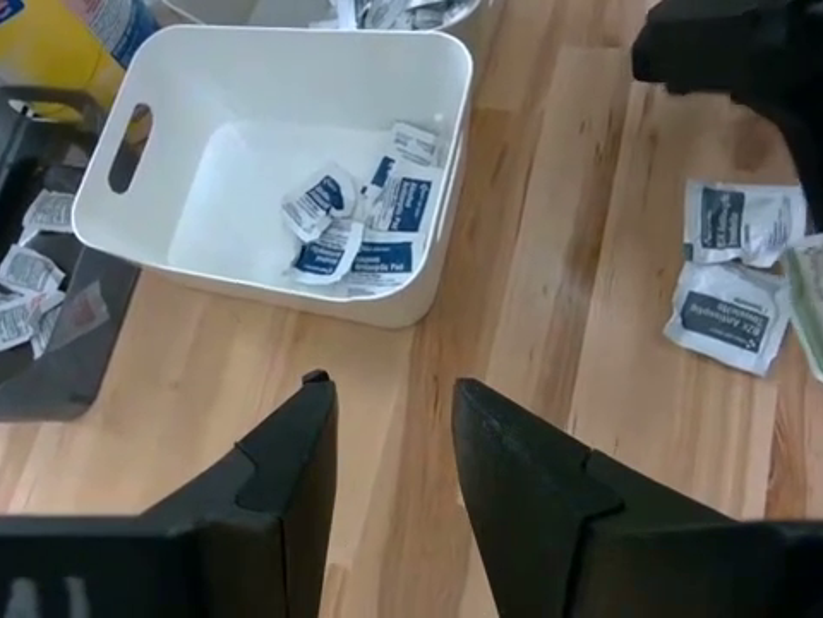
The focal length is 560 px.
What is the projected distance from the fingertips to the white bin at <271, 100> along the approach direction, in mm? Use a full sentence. Along where the gripper points, the separation between its tips and the white bin at <271, 100> is 280 millimetres.
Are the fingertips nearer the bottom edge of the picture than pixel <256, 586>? No.
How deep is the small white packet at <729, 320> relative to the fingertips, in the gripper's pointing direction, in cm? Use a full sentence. In the gripper's forward direction, the gap from the tips to the small white packet at <729, 320> measures 15.6 centimetres.
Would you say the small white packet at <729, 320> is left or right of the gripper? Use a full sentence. With respect to the fingers, the small white packet at <729, 320> is located on the right.
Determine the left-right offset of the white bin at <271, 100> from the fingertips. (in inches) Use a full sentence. Lining my fingers up with the white bin at <271, 100> takes a sideways move of 2.4 inches to the left.
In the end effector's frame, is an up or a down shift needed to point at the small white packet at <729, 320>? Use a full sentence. In the tool frame, pointing straight at the small white packet at <729, 320> requires the gripper to move down.
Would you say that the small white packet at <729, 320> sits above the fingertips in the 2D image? Yes.
